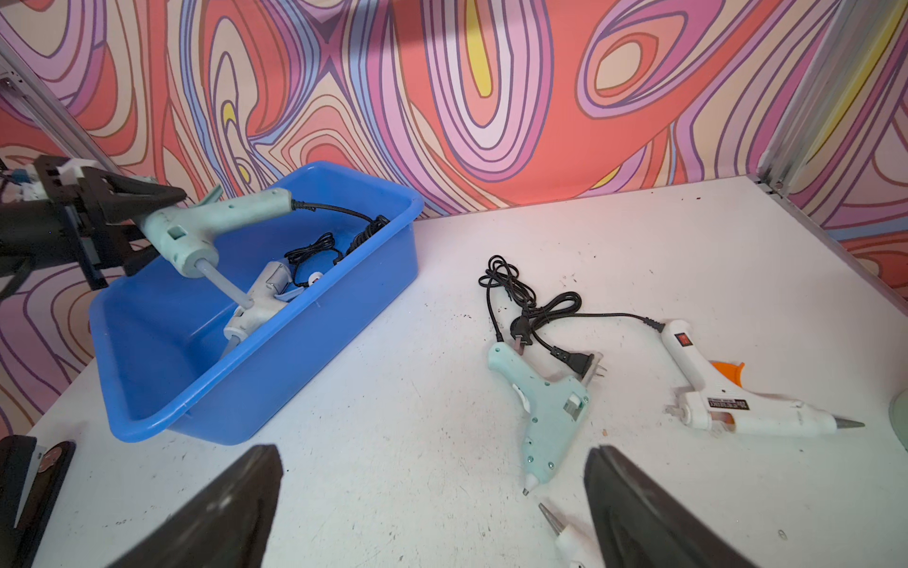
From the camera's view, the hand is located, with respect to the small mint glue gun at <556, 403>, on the left.
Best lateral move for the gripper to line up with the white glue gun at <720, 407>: right.
